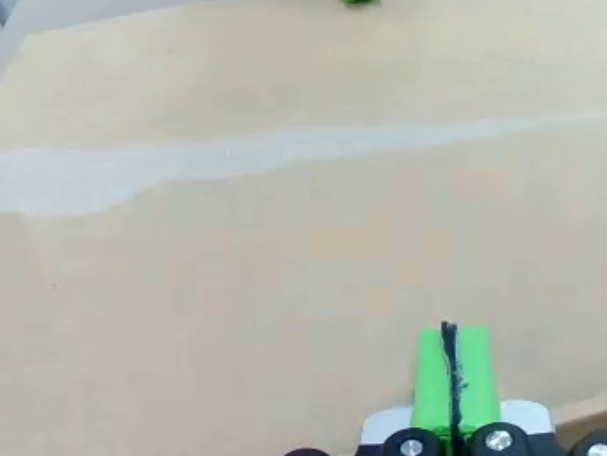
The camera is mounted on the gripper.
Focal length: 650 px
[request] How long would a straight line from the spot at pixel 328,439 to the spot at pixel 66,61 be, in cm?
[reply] 22.3 centimetres
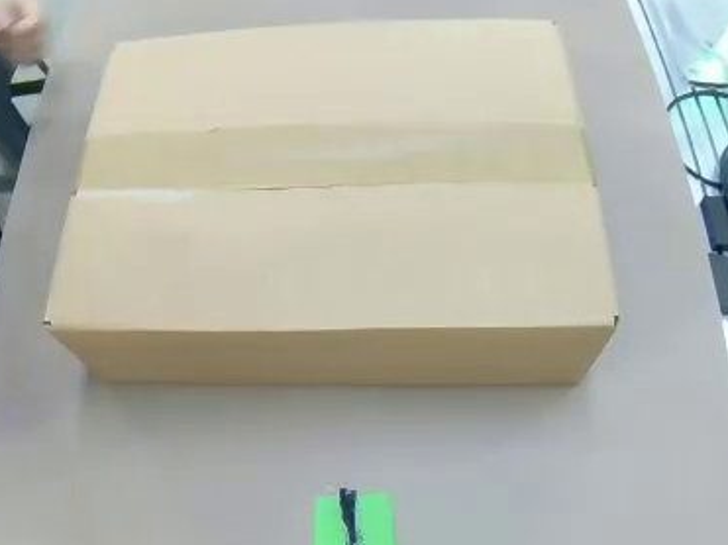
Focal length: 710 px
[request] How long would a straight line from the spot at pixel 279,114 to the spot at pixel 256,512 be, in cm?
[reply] 27.4 centimetres
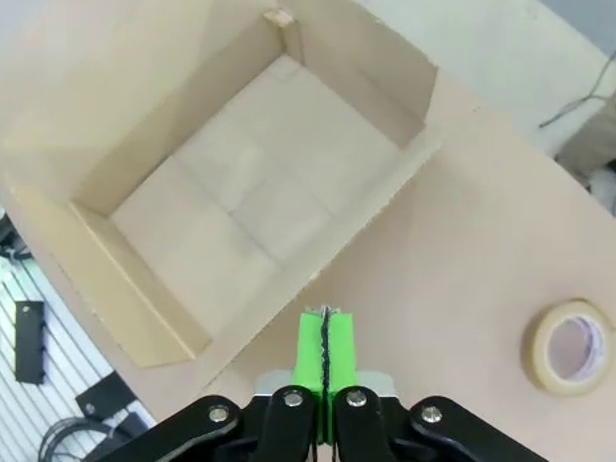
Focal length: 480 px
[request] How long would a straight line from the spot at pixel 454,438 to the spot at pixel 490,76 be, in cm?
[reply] 172.1 centimetres
